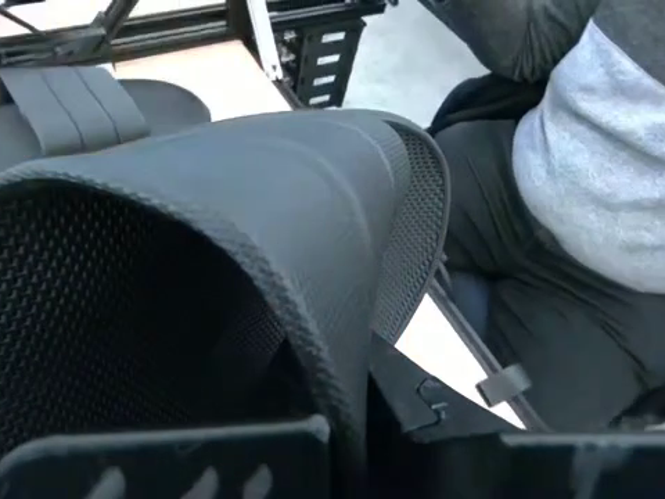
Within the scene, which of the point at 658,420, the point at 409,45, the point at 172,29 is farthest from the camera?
the point at 409,45

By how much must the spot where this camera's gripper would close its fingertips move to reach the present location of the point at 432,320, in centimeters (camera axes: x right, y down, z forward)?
(10.5, 5.5, 37.5)

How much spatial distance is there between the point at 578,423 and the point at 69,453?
0.830 m

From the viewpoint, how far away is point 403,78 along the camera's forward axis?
210.0cm

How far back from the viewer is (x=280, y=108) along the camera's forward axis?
62.7cm

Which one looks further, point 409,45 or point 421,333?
point 409,45

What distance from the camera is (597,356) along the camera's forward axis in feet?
2.435

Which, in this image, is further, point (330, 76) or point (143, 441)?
point (330, 76)

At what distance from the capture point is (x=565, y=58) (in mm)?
835

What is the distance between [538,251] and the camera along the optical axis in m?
0.829

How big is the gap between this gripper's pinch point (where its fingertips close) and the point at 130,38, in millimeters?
683

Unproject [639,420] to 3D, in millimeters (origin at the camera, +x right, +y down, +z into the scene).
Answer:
(523, 293, 805)

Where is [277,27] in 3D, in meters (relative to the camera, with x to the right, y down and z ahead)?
(-0.089, -0.356, 0.715)

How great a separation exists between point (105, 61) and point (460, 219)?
26.24 inches

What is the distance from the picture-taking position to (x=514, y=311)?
0.787 metres

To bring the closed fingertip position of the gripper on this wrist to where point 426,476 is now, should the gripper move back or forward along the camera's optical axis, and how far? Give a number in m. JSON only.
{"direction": "back", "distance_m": 0.055}

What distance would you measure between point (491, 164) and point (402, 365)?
88.3 centimetres

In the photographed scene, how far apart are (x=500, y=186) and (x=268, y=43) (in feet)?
1.630

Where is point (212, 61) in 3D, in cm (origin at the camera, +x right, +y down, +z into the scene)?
(-18.0, -28.1, 65.9)

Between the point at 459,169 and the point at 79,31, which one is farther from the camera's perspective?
the point at 459,169

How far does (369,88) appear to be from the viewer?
2.004m

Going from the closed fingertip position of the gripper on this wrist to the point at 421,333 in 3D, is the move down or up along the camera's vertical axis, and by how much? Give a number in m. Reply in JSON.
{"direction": "down", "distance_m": 0.066}

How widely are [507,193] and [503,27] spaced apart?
29.7 centimetres

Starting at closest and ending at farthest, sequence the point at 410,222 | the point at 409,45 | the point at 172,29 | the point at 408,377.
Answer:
the point at 408,377
the point at 410,222
the point at 172,29
the point at 409,45

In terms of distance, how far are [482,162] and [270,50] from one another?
466 mm

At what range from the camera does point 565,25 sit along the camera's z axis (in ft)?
2.719

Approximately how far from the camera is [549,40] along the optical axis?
84.5 cm
